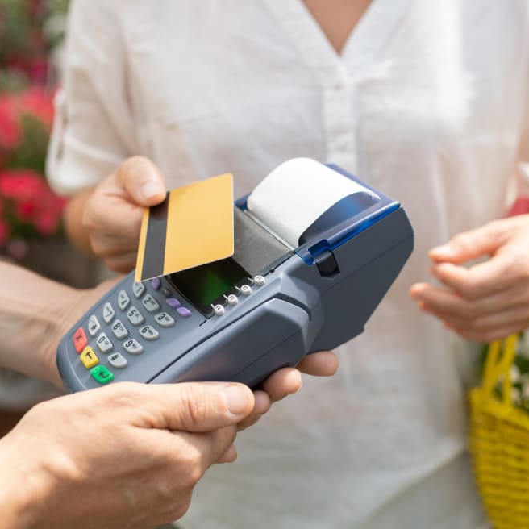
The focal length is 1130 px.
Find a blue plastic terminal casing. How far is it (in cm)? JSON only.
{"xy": [249, 306], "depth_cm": 54.1}
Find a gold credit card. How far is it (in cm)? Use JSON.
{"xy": [187, 228], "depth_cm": 57.3}
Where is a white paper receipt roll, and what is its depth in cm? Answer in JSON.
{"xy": [298, 195], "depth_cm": 57.1}
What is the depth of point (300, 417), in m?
0.737
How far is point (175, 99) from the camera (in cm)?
70.4
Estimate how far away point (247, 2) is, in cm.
70.1
